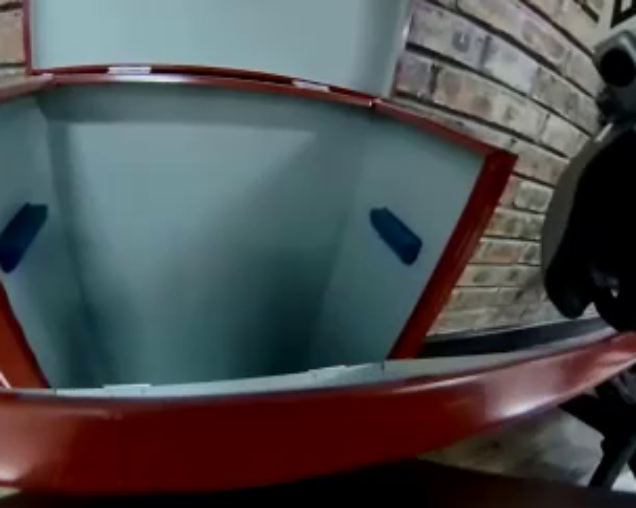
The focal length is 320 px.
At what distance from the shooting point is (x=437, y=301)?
0.825 feet

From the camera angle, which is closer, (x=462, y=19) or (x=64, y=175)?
(x=64, y=175)

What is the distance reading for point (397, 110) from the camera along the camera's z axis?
28.0 centimetres

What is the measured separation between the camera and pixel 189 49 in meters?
0.243

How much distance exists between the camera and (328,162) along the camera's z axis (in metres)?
0.349

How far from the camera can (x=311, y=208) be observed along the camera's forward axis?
374 mm

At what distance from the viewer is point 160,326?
0.396 m

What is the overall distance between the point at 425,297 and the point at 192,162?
0.250m

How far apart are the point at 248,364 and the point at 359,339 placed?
0.230 meters

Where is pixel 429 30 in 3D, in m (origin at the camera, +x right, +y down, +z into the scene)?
(0.136, -0.257, 0.330)

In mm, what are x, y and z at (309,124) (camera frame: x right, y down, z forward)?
(-6, -133, 318)

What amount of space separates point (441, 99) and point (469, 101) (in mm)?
46

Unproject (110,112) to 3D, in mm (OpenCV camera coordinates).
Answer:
(-185, -136, 240)

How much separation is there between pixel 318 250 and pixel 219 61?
0.246 metres

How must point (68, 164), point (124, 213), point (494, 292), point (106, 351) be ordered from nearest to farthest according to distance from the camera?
point (68, 164) → point (124, 213) → point (106, 351) → point (494, 292)

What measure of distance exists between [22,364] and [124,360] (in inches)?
11.52

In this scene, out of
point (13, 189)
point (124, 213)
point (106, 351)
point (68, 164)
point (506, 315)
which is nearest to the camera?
point (13, 189)

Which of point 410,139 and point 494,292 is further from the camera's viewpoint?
point 494,292

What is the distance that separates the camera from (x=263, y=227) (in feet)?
1.203

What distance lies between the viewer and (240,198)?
0.337 meters

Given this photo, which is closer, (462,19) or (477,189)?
(477,189)

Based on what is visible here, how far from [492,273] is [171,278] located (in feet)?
2.001

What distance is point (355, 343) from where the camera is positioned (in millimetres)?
370
